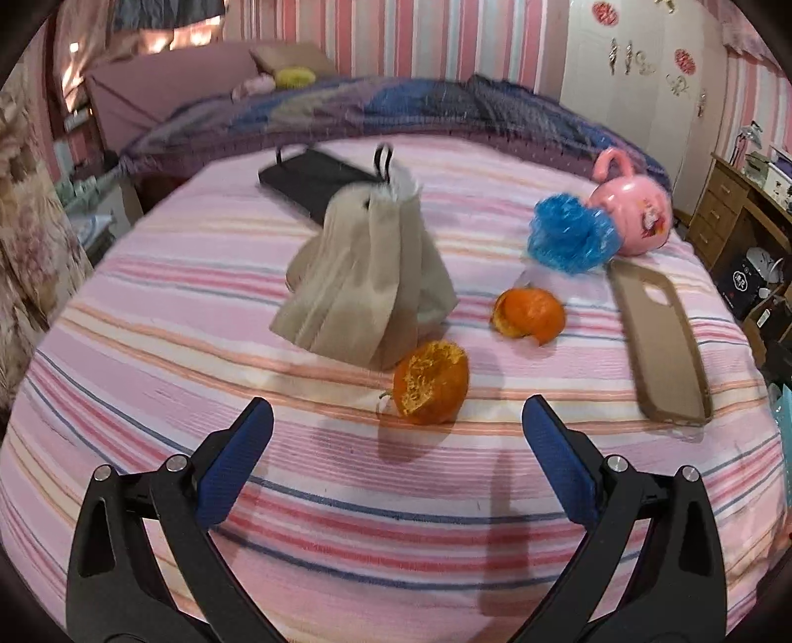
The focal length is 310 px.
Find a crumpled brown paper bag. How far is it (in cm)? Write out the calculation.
Location: (367, 282)
Opposite edges: (326, 357), (420, 209)
Apparent size = √((420 - 326)² + (357 - 209)²) = 175 px
Real size ≈ 7.8 cm
Depth = focal length · real size / apparent size = 310 · 7.8 / 175 = 13.8 cm
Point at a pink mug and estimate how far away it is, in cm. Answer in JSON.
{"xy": [636, 215], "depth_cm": 19.4}
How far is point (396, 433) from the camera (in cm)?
12.7
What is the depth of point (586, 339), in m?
0.16
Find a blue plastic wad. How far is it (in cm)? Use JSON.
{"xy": [572, 240], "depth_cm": 18.5}
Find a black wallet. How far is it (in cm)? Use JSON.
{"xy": [312, 181], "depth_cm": 27.1}
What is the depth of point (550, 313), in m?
0.15
